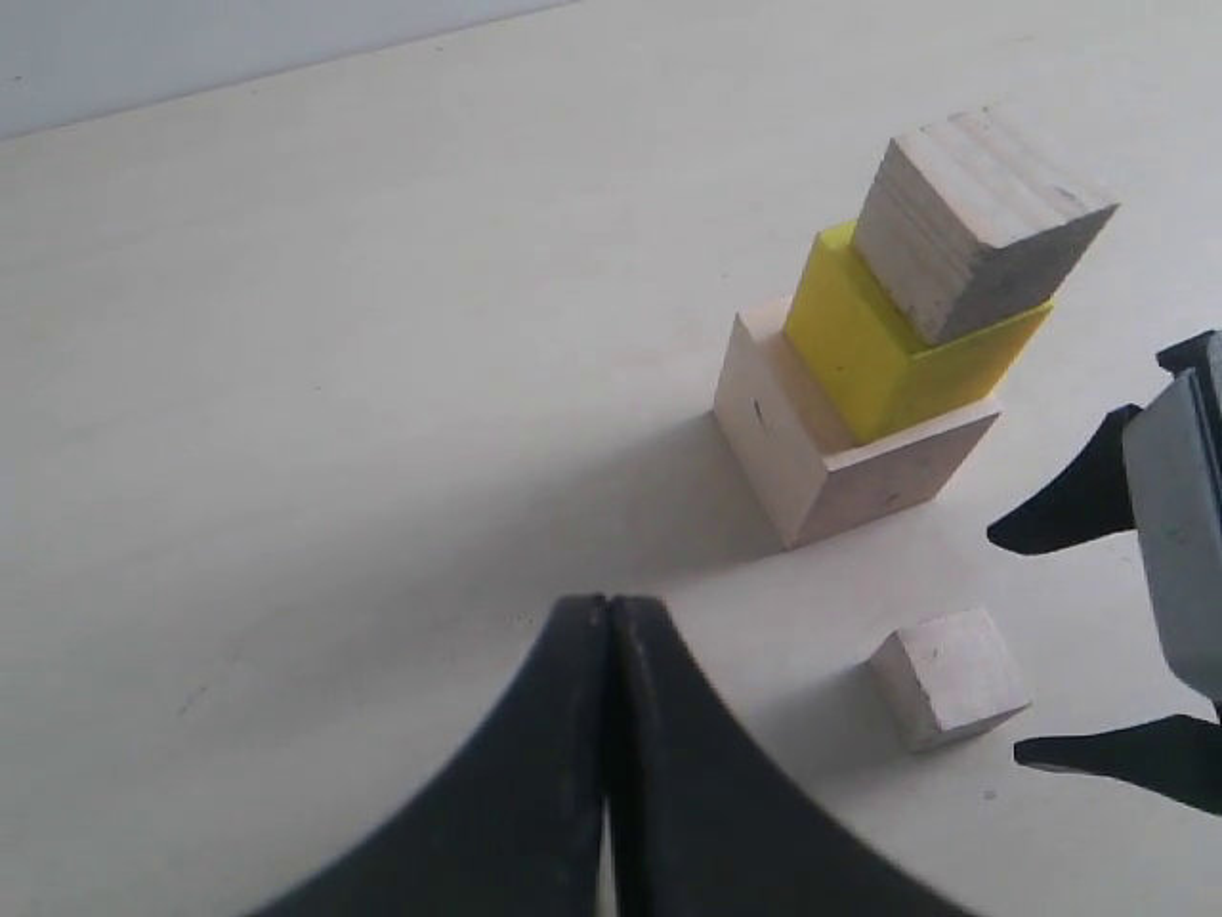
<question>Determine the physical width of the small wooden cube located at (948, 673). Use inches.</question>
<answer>2.0</answer>
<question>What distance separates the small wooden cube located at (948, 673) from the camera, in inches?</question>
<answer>14.1</answer>
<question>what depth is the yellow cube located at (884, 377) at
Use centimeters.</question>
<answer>32.6</answer>
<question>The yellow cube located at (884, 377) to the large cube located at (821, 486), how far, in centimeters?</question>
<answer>5.8</answer>
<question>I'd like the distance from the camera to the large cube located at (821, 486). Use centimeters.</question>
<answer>36.5</answer>
